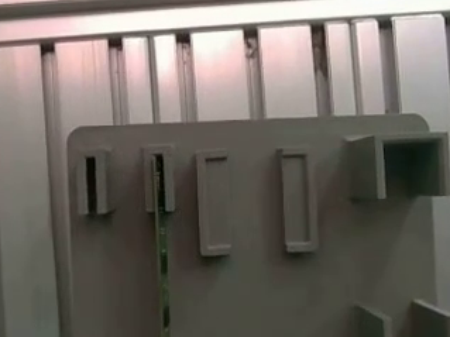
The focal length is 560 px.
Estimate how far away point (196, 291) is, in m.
0.317
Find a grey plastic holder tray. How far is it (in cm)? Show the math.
Location: (301, 240)
Edges: (66, 317), (435, 303)
Size in pixels = √((435 - 66)² + (317 - 303)²) = 369 px
Actual size ≈ 21.2 cm
Depth = focal length · actual size / size in pixels = 560 · 21.2 / 369 = 32.2 cm
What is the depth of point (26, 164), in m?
0.327
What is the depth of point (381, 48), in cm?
33.0
